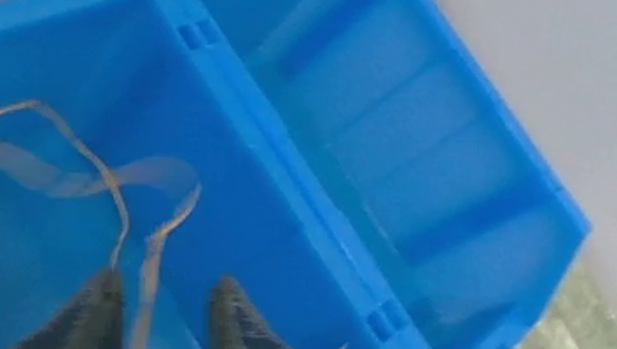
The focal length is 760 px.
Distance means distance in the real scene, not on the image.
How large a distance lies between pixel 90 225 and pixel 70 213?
0.036 ft

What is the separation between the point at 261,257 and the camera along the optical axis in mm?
313

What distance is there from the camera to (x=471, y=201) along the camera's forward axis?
425 millimetres

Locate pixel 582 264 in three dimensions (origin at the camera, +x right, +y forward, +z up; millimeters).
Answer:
(197, 581, -66)

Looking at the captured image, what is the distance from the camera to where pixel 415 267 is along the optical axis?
463mm

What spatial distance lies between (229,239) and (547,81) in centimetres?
36.2

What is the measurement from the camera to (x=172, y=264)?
35.7cm

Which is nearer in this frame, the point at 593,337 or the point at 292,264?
the point at 292,264

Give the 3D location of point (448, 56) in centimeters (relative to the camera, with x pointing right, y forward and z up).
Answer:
(7.0, 40.3, 6.0)

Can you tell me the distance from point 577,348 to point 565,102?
0.182 metres

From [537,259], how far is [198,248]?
7.24 inches

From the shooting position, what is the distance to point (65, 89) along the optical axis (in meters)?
0.324

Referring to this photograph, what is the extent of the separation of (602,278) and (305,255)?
369mm

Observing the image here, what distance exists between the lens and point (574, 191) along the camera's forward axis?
0.608m

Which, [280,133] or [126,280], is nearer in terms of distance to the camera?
[280,133]

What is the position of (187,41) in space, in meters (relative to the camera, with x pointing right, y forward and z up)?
(-0.049, 0.303, 0.054)

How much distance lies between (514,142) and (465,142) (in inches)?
1.03

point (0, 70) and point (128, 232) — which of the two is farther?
point (128, 232)

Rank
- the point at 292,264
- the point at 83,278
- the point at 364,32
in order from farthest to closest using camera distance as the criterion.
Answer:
the point at 364,32, the point at 83,278, the point at 292,264

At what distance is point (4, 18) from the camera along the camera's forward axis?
0.252 m

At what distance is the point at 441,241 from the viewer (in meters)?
0.446

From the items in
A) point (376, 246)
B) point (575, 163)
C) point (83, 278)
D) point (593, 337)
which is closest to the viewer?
point (83, 278)

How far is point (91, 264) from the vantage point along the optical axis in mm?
350
